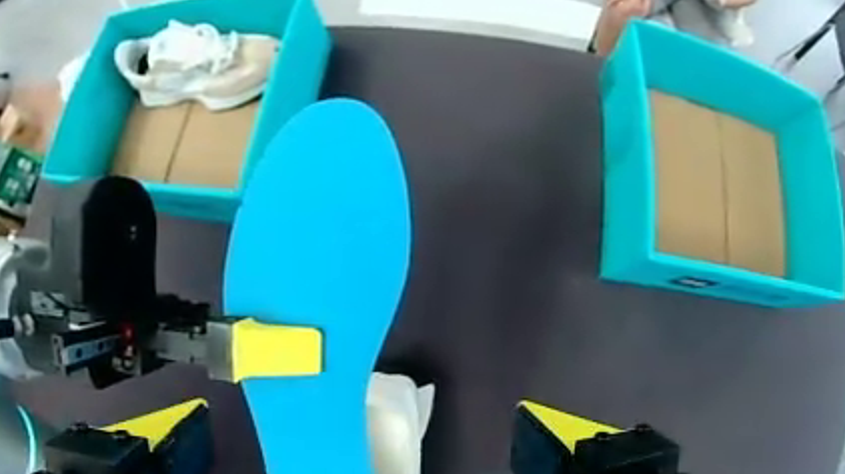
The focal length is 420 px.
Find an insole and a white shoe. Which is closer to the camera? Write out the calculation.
Insole: pixel (319, 249), depth ≈ 19.8 cm
White shoe: pixel (399, 409), depth ≈ 39.0 cm
Comparison: 19.8 < 39.0
Closer to the camera: insole
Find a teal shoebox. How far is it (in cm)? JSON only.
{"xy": [723, 189], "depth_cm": 44.2}
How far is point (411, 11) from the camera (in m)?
1.446
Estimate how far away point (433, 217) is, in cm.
51.9
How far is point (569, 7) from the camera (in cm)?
135.5
